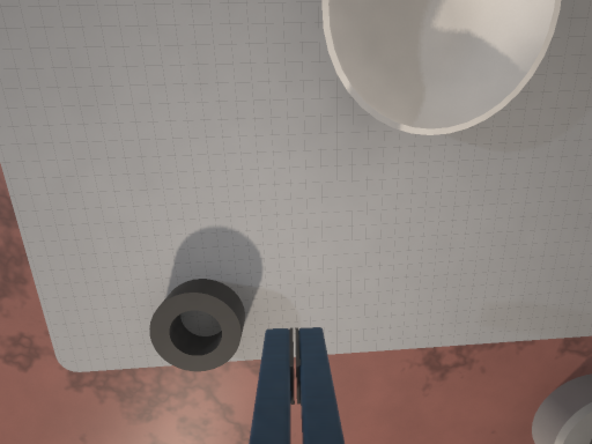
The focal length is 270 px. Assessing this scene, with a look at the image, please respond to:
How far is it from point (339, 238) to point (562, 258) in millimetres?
160

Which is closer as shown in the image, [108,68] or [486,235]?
[108,68]

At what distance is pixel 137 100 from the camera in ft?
0.50

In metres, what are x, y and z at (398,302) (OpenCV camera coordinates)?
(0.072, 0.057, 0.190)

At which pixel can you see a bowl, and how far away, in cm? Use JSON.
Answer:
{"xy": [436, 57], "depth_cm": 15.1}

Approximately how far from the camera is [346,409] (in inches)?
8.29

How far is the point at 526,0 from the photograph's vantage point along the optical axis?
133 millimetres

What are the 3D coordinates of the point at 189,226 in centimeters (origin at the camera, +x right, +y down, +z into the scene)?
(-6.8, 0.3, 17.0)

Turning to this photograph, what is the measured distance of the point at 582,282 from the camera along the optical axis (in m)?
0.19

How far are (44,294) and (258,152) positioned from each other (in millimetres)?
168

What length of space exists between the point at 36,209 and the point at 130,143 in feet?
0.23

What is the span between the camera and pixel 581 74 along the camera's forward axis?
0.528ft

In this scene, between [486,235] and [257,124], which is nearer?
[257,124]

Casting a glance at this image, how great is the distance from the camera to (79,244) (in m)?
0.17

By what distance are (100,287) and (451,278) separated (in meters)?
0.24

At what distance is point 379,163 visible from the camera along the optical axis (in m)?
0.17

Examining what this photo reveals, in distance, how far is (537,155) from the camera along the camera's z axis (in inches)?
6.73
